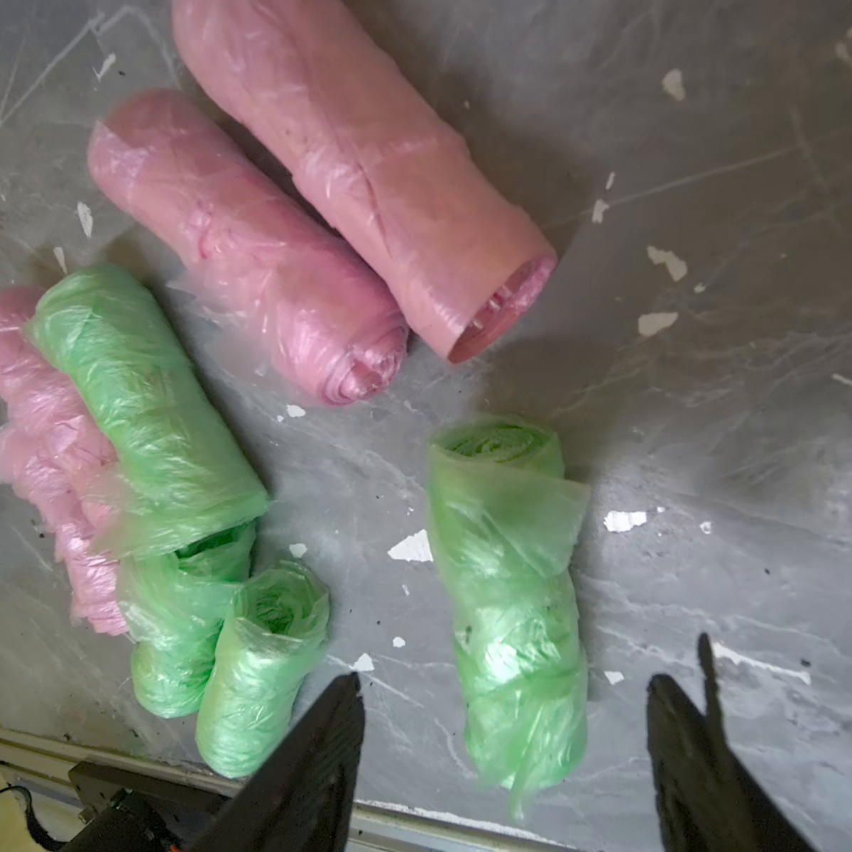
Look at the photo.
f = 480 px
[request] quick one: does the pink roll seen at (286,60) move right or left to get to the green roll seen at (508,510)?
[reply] Right
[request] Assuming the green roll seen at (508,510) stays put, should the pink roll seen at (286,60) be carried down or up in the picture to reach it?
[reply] Down
